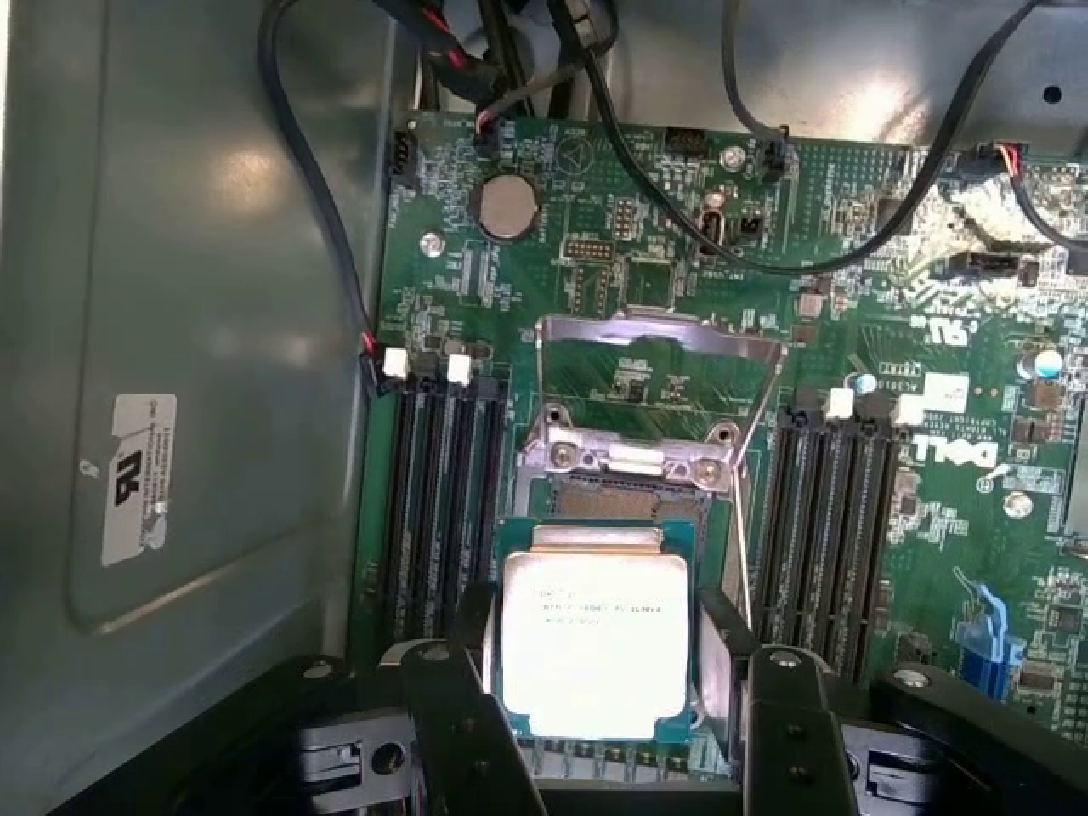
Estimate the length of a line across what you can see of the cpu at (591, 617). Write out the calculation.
Real span ≈ 4.5 cm
Edges: (589, 739), (593, 524)
Span in pixels = √((593 - 589)² + (739 - 524)²) = 215 px
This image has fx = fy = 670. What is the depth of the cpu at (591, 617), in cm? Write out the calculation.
Distance = focal length × real span / span in pixels = 670 × 4.5 / 215 = 14.0 cm
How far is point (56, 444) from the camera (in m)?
0.104
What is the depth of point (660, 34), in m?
0.228
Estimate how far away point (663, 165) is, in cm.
21.6
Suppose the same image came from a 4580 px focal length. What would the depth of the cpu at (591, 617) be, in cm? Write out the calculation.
Distance = focal length × real span / span in pixels = 4580 × 4.5 / 215 = 95.9 cm
